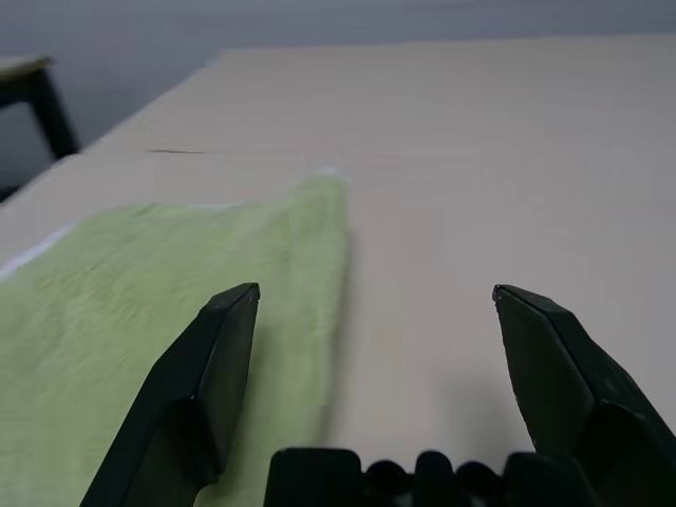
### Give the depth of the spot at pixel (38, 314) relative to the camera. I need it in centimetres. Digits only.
21.2

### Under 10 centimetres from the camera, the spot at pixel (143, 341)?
no

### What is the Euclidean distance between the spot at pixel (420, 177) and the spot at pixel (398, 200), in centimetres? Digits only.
4.3

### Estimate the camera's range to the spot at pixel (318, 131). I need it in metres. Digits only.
0.448

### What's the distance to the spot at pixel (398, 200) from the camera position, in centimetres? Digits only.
31.6

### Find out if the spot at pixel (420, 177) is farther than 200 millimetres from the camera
yes

